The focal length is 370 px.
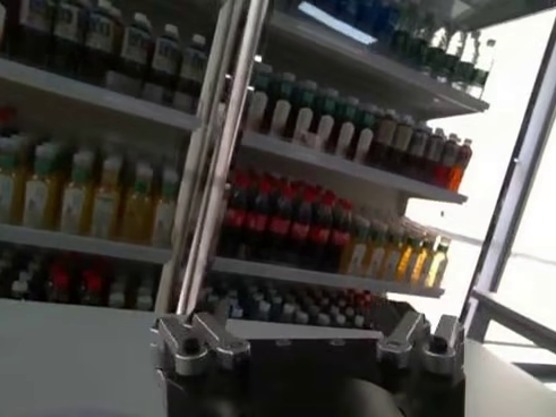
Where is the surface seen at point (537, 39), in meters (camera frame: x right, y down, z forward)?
(1.411, -0.920, 2.022)

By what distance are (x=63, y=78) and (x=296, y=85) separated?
0.597 metres

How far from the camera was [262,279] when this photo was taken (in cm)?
133.1

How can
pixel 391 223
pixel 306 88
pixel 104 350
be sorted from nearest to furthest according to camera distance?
pixel 104 350 → pixel 306 88 → pixel 391 223

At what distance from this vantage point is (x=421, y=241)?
130.8 centimetres

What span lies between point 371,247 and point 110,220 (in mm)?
793

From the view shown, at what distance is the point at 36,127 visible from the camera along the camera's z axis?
3.727 ft

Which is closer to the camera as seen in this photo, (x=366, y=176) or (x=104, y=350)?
(x=104, y=350)

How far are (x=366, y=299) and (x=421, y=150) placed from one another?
0.581 metres

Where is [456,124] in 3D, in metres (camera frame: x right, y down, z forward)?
(0.916, -0.431, 1.907)

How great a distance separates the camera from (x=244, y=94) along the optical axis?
868 millimetres

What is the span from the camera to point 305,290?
1.399 metres

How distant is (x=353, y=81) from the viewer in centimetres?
140.7

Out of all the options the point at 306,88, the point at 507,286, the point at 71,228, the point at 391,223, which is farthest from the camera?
the point at 507,286

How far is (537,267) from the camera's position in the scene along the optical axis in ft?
8.087

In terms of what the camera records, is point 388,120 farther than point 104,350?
Yes

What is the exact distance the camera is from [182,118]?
946 millimetres

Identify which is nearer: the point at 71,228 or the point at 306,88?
the point at 71,228

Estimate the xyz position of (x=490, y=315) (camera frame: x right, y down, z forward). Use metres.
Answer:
(0.665, 0.334, 1.151)

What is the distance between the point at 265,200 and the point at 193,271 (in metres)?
0.304

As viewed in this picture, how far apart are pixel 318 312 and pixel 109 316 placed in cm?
88.7

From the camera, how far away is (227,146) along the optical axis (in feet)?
2.890

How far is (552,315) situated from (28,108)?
1.736 m
